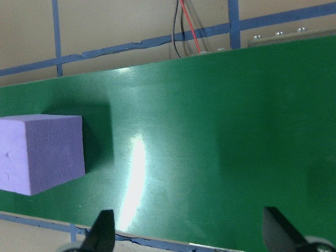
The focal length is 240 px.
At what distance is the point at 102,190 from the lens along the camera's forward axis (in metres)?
0.232

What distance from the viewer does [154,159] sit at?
210mm

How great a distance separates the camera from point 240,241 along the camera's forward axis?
0.603ft

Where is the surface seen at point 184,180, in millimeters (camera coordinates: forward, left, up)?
(200, -11, -45)

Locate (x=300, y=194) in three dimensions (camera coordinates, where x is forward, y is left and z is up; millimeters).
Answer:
(168, -90, -48)

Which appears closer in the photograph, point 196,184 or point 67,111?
point 196,184

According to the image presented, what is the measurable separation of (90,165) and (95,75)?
0.088 meters

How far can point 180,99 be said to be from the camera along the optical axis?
0.197m

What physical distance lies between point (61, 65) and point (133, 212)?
0.229 metres

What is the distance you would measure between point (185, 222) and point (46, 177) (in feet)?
0.395

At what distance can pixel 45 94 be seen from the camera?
0.255 metres

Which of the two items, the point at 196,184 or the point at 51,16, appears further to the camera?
the point at 51,16

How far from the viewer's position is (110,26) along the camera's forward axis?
0.984 feet

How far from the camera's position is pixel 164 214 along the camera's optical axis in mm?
208

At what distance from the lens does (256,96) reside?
174 mm

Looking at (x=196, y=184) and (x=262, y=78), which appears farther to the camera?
(x=196, y=184)

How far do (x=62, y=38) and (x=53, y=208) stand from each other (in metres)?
0.220

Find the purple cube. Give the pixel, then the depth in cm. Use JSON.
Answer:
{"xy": [40, 152], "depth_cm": 19.6}
